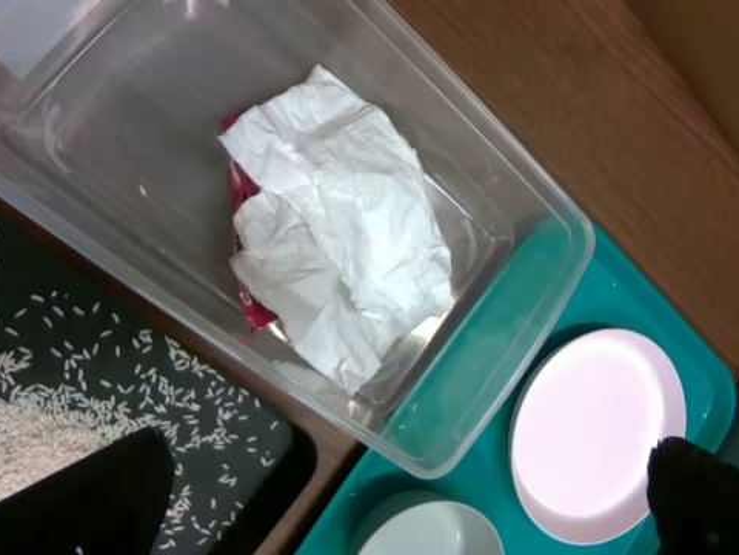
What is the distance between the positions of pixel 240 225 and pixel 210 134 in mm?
83

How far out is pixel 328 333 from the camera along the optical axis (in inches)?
12.71

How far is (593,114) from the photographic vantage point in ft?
1.373

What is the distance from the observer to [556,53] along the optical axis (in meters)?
0.405

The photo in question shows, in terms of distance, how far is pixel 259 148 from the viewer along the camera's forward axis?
288 mm

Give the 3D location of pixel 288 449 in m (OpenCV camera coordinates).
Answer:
(-0.056, 0.121, 0.358)

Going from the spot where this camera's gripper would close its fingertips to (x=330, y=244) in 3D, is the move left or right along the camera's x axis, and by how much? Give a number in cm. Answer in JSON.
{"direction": "left", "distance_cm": 3.0}

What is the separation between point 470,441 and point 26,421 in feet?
0.856

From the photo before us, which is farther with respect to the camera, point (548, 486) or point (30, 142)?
point (548, 486)

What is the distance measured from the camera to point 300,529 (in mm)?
364

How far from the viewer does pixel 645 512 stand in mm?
428

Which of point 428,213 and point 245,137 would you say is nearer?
point 245,137

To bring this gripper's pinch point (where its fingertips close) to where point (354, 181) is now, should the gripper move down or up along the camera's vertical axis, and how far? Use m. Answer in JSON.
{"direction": "up", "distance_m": 0.092}

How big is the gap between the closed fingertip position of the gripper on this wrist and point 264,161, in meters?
0.228

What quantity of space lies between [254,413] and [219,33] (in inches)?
9.91

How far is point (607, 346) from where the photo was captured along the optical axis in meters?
0.416

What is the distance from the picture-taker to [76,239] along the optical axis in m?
0.231

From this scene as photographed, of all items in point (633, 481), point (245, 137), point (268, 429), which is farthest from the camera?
point (633, 481)

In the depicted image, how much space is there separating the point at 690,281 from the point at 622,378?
12.5 centimetres

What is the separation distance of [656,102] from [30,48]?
0.477m

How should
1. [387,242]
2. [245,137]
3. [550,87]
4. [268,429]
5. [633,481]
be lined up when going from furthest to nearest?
[633,481] > [550,87] > [268,429] > [387,242] > [245,137]

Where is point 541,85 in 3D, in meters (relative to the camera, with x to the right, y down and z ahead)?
(0.142, -0.159, 0.403)

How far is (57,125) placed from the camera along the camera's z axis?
1.012ft

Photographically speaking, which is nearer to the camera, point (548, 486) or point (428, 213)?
point (428, 213)

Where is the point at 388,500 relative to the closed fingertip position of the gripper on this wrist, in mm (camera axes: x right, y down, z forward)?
(7, 131, 275)

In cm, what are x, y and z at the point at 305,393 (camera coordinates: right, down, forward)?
(-3.4, 6.3, 27.6)

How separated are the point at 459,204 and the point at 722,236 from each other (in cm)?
29.9
